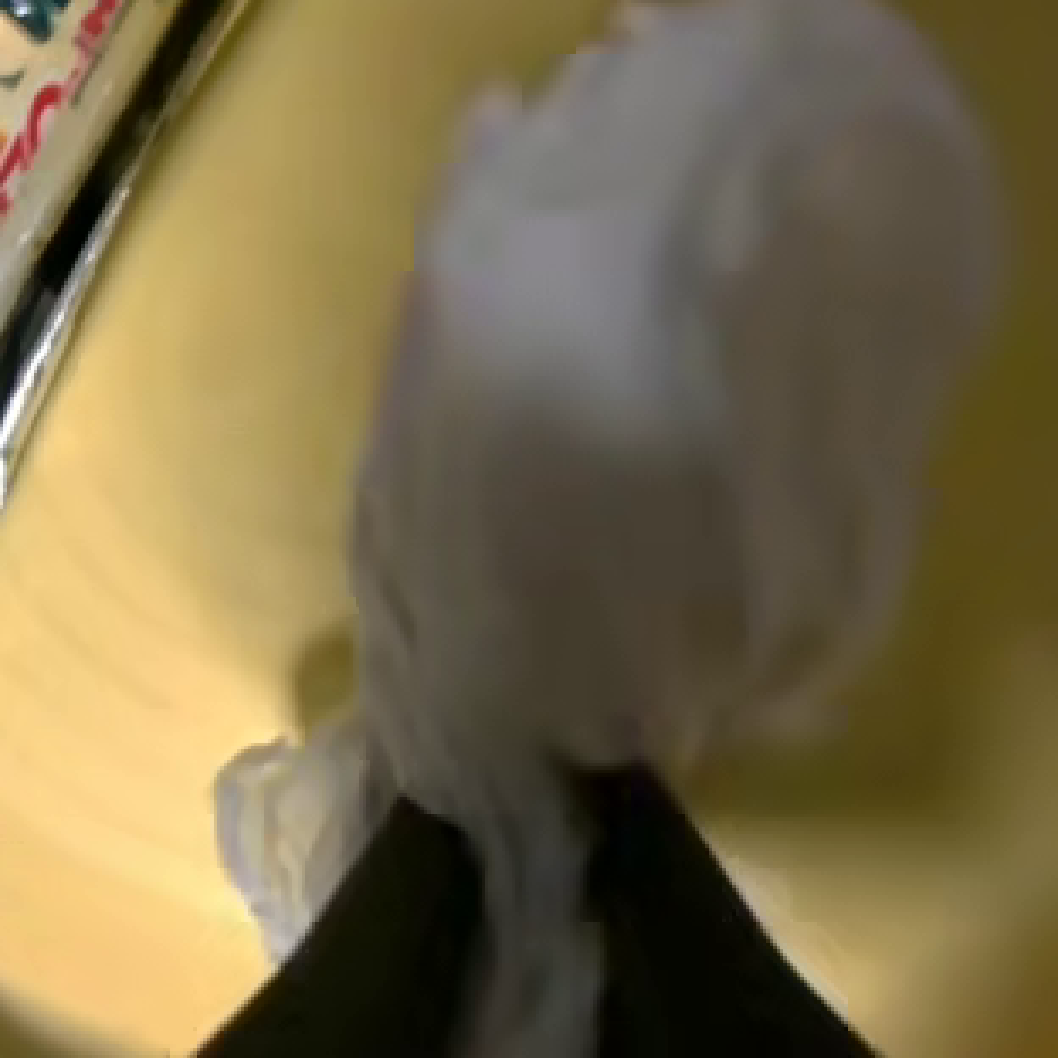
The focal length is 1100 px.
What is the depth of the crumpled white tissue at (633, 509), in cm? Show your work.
Actual size ≈ 4.6 cm
Edge pixels: (375, 424), (897, 596)
Apparent size = sqrt((897 - 375)^2 + (596 - 424)^2) = 550 px
Depth = focal length * actual size / apparent size = 1100 * 4.6 / 550 = 9.2 cm
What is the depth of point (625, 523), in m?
0.086
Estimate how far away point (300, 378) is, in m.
0.102
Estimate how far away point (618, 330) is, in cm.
8.4
